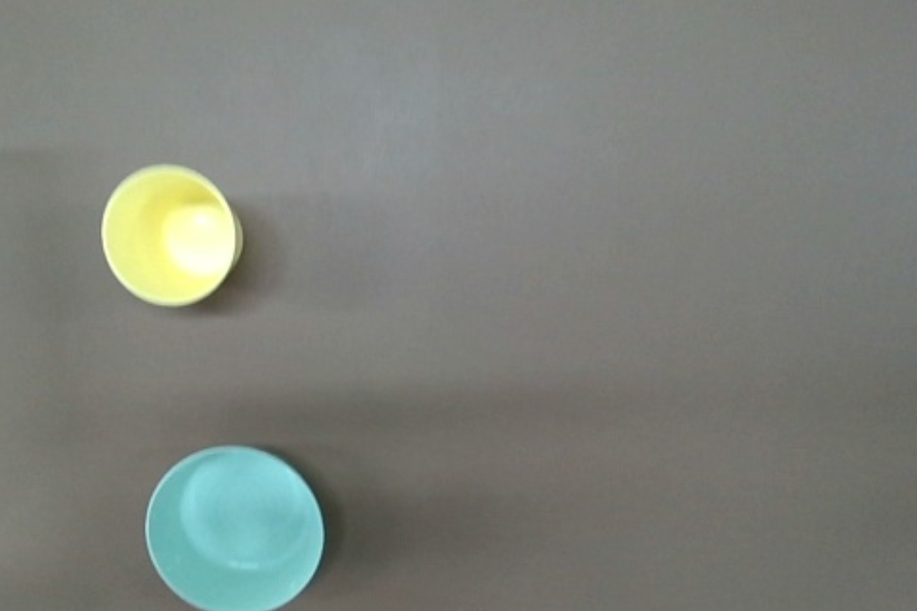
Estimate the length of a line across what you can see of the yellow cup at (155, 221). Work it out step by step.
Actual size ≈ 8.9 cm
Opposite edges: (119, 185), (218, 284)
Size in the image = sqrt((218 - 119)^2 + (284 - 185)^2) = 140 px
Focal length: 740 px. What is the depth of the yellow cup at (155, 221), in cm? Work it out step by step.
Distance = focal length * actual size / size in the image = 740 * 8.9 / 140 = 47.0 cm
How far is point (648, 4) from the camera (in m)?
0.465
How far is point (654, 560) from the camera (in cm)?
54.9
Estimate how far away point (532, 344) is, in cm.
51.4
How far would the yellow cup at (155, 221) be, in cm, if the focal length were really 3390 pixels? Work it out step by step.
Distance = focal length * actual size / size in the image = 3390 * 8.9 / 140 = 215.5 cm
